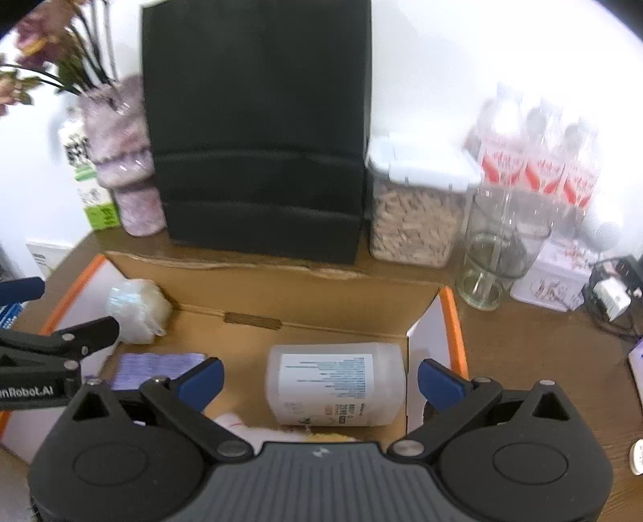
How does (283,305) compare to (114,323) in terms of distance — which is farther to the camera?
(283,305)

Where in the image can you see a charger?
(611, 297)

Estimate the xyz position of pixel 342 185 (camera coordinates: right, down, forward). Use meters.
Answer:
(0.020, -0.104, 0.284)

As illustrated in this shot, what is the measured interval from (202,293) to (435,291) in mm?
209

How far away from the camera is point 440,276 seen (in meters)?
0.34

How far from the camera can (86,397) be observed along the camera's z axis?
6.3cm

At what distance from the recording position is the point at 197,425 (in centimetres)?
6.3

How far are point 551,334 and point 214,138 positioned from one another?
1.426ft

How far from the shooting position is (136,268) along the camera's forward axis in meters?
0.26

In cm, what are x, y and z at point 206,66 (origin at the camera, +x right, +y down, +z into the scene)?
(-11.6, -22.4, 22.0)

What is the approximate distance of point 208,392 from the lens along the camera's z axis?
112 mm

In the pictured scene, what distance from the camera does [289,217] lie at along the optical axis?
0.32 metres

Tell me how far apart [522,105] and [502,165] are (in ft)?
0.28

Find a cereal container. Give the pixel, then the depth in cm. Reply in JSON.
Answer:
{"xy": [414, 205], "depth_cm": 29.0}

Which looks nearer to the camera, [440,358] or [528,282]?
[440,358]

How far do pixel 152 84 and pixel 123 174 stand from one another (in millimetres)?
132

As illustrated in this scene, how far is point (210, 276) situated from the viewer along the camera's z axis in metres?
0.25

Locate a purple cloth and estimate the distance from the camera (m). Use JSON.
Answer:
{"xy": [157, 368], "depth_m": 0.230}

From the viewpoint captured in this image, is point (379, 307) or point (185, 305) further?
point (185, 305)

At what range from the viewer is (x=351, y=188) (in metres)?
0.28

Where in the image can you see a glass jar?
[494, 249]
